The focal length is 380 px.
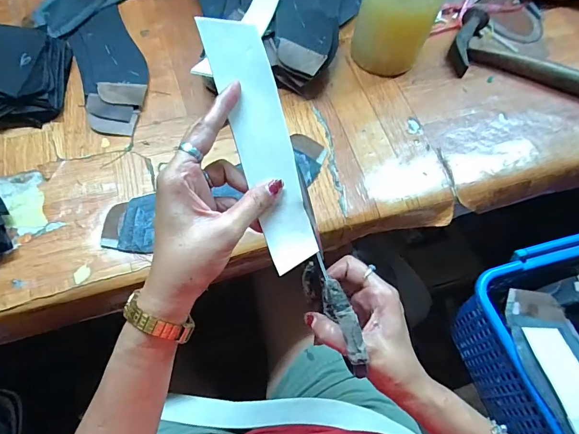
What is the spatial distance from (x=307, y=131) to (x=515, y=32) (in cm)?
38.0

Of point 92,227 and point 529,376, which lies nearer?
point 92,227

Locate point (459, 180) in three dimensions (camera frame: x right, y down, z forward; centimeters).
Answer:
(19.8, -4.3, 47.3)

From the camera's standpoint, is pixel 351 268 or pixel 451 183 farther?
pixel 451 183

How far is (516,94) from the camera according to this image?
21.63 inches

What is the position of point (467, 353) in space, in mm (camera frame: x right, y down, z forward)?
(270, 210, 614)

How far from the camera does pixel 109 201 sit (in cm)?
41.7

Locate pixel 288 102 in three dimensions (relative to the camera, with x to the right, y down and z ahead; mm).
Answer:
(-3, -151, 508)

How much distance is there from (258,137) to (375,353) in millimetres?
195

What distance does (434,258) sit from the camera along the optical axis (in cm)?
92.1

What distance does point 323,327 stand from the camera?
0.318 metres

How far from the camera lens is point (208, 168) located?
30.6 cm

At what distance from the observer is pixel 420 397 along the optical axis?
32.1 centimetres

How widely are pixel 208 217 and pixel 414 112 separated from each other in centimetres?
35.8

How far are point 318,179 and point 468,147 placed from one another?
0.198 meters

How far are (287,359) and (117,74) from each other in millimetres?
466

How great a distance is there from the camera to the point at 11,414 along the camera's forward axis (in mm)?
587

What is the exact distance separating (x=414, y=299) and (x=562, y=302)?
296 mm

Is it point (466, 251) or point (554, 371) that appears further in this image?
point (466, 251)

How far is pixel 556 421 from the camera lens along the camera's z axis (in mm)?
457

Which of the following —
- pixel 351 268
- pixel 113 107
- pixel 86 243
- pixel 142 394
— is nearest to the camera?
pixel 142 394

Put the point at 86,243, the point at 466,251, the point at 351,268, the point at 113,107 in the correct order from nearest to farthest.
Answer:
1. the point at 351,268
2. the point at 86,243
3. the point at 113,107
4. the point at 466,251

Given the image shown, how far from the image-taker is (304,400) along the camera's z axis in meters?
0.505
